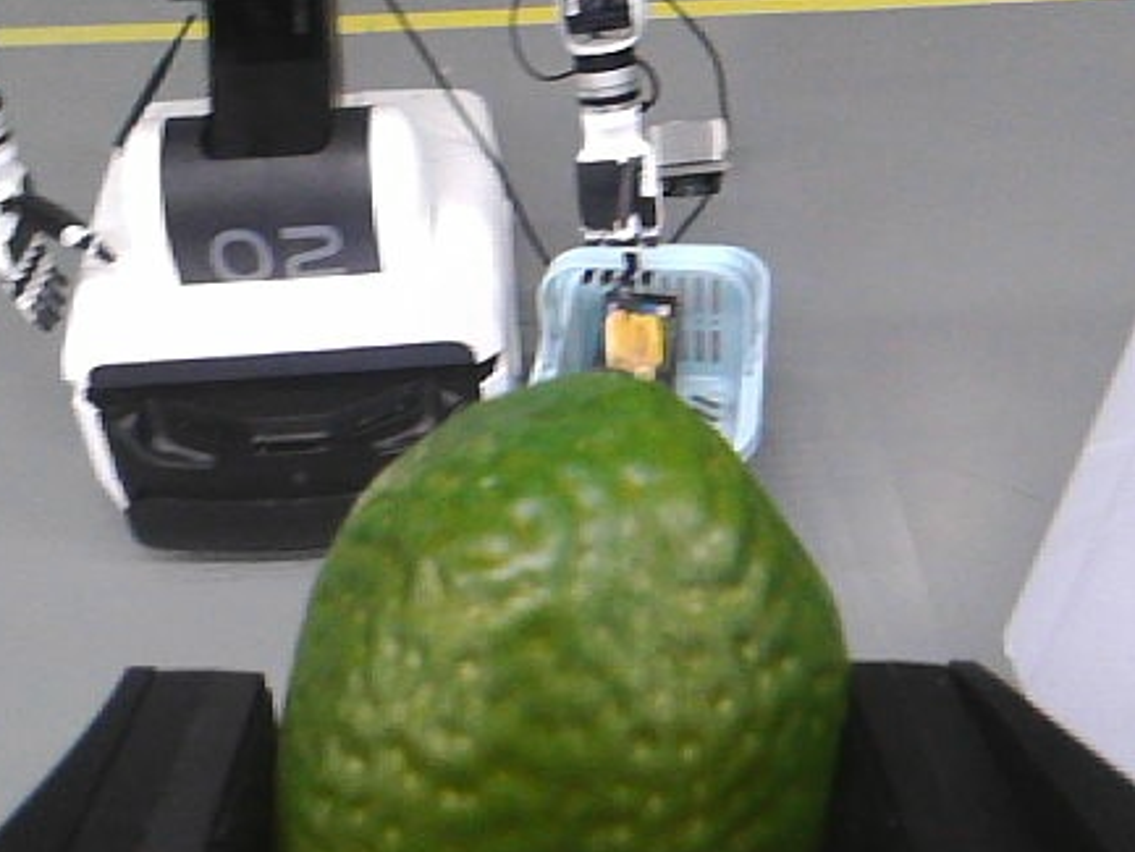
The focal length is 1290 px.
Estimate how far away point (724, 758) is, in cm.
10.4
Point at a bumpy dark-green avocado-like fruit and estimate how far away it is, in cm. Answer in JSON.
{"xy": [559, 732], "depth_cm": 9.9}
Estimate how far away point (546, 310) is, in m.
1.355
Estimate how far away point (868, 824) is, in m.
0.109
